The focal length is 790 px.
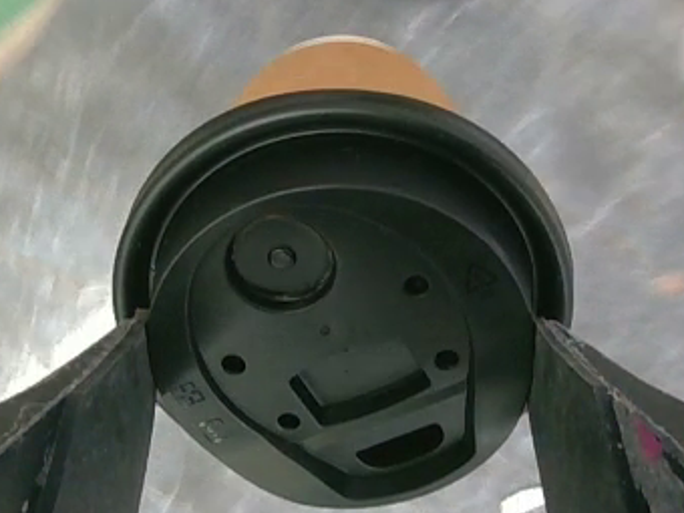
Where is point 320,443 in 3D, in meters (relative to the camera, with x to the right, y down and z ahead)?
(-0.004, 0.037, 0.157)

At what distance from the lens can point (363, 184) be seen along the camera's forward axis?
12.8cm

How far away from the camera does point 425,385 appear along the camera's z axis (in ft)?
0.489

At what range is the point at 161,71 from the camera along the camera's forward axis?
0.383 meters

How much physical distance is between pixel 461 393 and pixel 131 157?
0.283 m

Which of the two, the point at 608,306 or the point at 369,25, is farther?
the point at 608,306

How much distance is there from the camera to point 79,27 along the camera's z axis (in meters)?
0.373

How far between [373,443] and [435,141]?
0.061 m

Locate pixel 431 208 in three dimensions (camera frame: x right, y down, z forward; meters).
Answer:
(0.015, -0.008, 0.129)

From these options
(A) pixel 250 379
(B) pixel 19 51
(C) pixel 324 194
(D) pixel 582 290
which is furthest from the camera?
(D) pixel 582 290

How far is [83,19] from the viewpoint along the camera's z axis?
1.222ft

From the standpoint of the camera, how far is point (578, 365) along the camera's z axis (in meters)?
0.114

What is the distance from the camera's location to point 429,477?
15.7 centimetres

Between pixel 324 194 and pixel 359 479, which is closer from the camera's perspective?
pixel 324 194

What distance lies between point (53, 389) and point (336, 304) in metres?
0.052

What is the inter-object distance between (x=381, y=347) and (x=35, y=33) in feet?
0.980

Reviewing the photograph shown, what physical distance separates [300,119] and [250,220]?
2.0 centimetres

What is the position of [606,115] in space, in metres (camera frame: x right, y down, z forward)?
(0.143, -0.076, 0.420)

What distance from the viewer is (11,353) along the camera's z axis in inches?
15.98

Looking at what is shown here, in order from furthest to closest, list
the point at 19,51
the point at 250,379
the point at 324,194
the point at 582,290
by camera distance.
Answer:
the point at 582,290 > the point at 19,51 > the point at 250,379 > the point at 324,194

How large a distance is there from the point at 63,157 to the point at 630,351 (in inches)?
12.94

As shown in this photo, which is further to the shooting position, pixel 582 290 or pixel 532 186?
pixel 582 290

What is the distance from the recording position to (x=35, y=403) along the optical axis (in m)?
0.102
